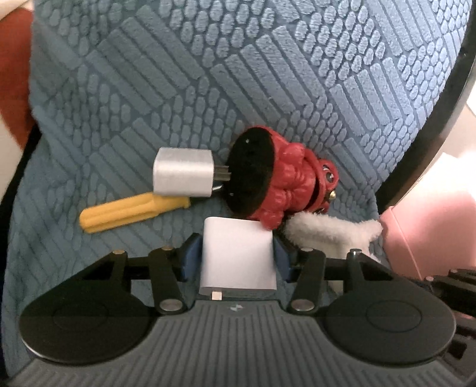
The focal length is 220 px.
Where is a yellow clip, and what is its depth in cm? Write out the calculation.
Pixel: (130, 213)
Edge pixels: (130, 196), (137, 222)
Size in pixels = sqrt((137 - 130)**2 + (222 - 196)**2) = 27 px
Actual size ~ 2.0 cm
Distance from the camera = focal length * actual size / size in pixels = 220 * 2.0 / 27 = 16.3 cm
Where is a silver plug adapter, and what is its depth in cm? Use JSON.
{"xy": [183, 172], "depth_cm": 14.2}
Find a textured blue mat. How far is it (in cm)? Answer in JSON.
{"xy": [267, 74], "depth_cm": 12.7}
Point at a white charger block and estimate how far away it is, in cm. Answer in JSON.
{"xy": [238, 255], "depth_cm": 12.1}
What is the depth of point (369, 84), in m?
0.123
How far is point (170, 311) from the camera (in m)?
0.058
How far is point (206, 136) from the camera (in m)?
0.162
